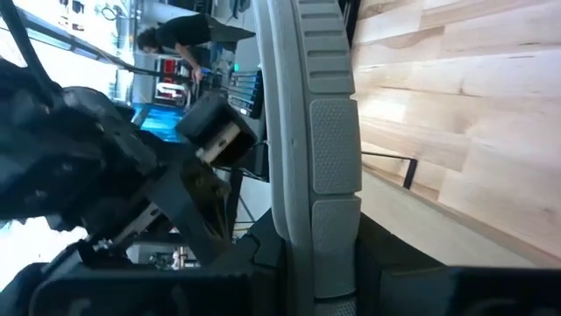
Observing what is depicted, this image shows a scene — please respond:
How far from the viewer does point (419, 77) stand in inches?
16.16

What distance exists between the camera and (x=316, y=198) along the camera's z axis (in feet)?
0.230

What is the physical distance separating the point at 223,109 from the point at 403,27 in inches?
16.03

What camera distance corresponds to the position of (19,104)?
0.416ft

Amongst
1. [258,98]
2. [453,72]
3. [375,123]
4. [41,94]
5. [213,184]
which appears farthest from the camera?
[258,98]

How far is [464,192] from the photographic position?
329mm

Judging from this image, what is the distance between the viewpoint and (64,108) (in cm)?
13.2

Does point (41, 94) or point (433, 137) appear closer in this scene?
point (41, 94)

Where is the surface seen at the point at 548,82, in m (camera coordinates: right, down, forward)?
(0.250, -0.073, 0.265)

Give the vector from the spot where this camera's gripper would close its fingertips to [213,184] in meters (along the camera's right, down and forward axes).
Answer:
(-0.052, -0.004, 0.061)

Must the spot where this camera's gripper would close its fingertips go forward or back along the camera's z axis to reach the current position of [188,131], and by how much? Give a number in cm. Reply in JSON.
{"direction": "forward", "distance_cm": 6.4}

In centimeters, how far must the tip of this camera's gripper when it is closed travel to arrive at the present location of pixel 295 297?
4.1

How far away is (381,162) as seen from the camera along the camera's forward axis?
46.6 centimetres

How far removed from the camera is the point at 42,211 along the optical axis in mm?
142

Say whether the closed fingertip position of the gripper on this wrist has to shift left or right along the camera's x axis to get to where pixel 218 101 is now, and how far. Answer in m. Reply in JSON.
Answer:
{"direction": "left", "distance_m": 0.049}

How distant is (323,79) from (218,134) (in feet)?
0.389

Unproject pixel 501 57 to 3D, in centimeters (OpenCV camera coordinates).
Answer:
(23.8, -11.2, 30.6)

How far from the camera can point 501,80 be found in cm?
30.3

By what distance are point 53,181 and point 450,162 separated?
1.259 ft

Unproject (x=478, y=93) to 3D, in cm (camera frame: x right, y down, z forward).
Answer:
(22.6, -7.8, 32.6)

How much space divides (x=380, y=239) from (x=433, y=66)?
1.300 feet

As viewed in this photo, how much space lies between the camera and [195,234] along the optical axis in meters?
0.151

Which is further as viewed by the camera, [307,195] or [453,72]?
[453,72]

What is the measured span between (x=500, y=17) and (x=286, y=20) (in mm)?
361

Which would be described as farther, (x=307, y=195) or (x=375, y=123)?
(x=375, y=123)

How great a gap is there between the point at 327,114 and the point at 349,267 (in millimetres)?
39

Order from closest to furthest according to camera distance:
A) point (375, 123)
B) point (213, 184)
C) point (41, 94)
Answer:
point (41, 94) → point (213, 184) → point (375, 123)
